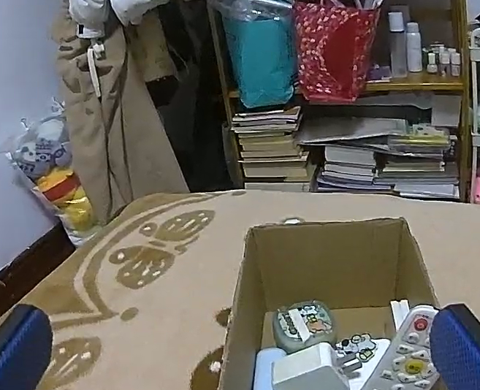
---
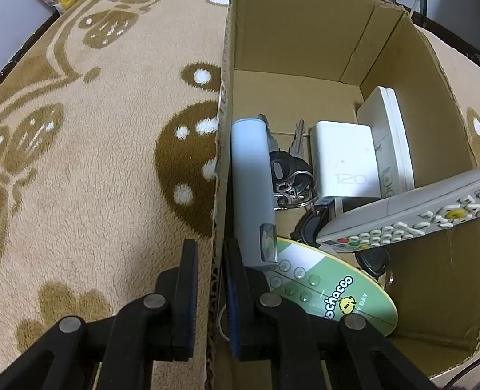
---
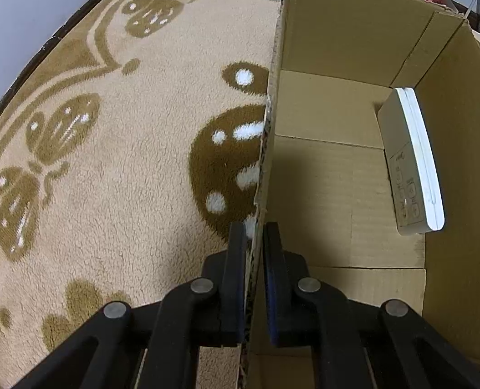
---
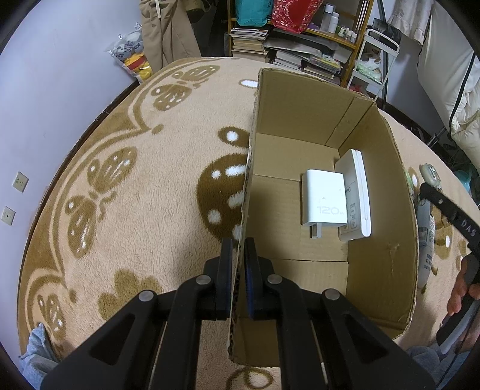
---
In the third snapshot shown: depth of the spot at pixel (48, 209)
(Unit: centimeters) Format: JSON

{"answer_cm": 22.2}

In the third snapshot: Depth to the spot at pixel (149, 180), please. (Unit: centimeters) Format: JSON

{"answer_cm": 22.0}

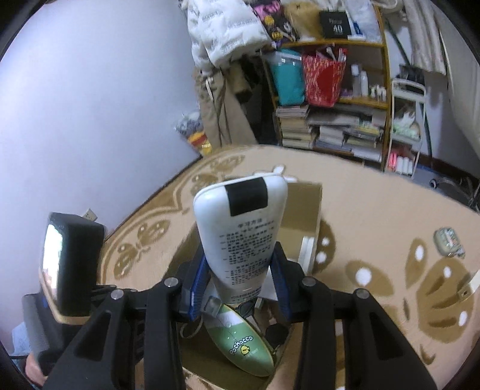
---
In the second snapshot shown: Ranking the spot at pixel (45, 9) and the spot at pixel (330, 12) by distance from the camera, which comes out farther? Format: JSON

{"answer": "spot at pixel (45, 9)"}

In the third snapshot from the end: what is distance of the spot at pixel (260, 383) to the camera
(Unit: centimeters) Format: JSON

{"answer_cm": 16.6}

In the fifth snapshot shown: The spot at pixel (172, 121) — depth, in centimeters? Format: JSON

{"answer_cm": 116.5}

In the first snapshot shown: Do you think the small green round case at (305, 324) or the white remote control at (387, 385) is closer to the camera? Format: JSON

{"answer": "white remote control"}

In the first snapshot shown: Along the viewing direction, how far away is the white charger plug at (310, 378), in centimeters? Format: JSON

{"answer_cm": 31.4}

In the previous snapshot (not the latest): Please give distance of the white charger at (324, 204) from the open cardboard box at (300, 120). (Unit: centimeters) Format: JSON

{"answer_cm": 11.1}

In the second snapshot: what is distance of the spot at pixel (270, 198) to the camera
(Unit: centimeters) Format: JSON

{"answer_cm": 18.1}

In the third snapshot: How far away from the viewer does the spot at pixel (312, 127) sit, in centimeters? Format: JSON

{"answer_cm": 22.1}

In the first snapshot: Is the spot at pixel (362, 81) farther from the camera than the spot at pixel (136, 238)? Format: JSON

{"answer": true}

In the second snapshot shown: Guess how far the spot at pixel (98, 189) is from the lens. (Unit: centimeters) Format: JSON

{"answer_cm": 20.5}

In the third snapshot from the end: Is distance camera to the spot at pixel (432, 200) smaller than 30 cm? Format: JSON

{"answer": true}

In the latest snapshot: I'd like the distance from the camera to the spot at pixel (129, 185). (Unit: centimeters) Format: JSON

{"answer_cm": 108.9}

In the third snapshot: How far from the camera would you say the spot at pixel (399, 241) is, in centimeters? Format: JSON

{"answer_cm": 19.3}

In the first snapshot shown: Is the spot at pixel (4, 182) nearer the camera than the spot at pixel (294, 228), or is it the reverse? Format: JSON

{"answer": "spot at pixel (294, 228)"}

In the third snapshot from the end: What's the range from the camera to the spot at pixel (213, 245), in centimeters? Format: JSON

{"answer_cm": 20.1}

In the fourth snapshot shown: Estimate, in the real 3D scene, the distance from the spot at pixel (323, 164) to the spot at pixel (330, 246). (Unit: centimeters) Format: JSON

{"answer_cm": 11.4}

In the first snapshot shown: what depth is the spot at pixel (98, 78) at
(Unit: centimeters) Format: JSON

{"answer_cm": 116.9}

